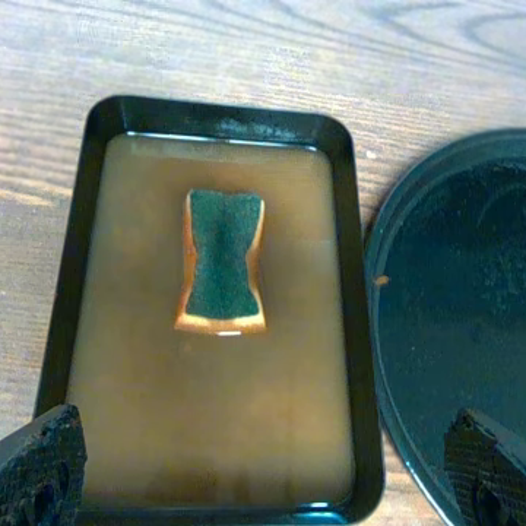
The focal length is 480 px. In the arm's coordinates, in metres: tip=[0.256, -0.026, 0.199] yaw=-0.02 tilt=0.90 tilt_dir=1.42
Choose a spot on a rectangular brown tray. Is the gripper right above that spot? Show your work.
Rectangular brown tray: at (219, 424)
Going straight down, the gripper lands at: (208, 466)
Error right in the picture ≈ 0.006 m
Error up in the picture ≈ 0.024 m
Picture right, in the arm's axes = (cos(yaw), sin(yaw)) = (cos(-0.02), sin(-0.02)) = (1.000, -0.020)
Picture up, in the arm's axes = (-sin(yaw), cos(yaw)) = (0.020, 1.000)
Move = error right · picture right + error up · picture up = 0.006 · (1.000, -0.020) + 0.024 · (0.020, 1.000) = (0.006, 0.024) m
Goal = tip + move = (0.256, -0.026) + (0.006, 0.024) = (0.262, -0.002) m
Distance to move = √(0.006² + 0.024²) = 0.025 m
Lined up (within 0.02 m)? 0.025 ≥ 0.02, so no
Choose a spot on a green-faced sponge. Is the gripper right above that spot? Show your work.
Green-faced sponge: at (221, 259)
Going straight down, the gripper lands at: (208, 466)
Error right in the picture ≈ 0.000 m
Error up in the picture ≈ 0.120 m
Picture right, in the arm's axes = (cos(yaw), sin(yaw)) = (cos(-0.02), sin(-0.02)) = (1.000, -0.020)
Picture up, in the arm's axes = (-sin(yaw), cos(yaw)) = (0.020, 1.000)
Move = error right · picture right + error up · picture up = 0.000 · (1.000, -0.020) + 0.120 · (0.020, 1.000) = (0.002, 0.120) m
Goal = tip + move = (0.256, -0.026) + (0.002, 0.120) = (0.258, 0.094) m
Distance to move = √(0.002² + 0.120²) = 0.120 m
Lined up (within 0.02 m)? 0.120 ≥ 0.02, so no
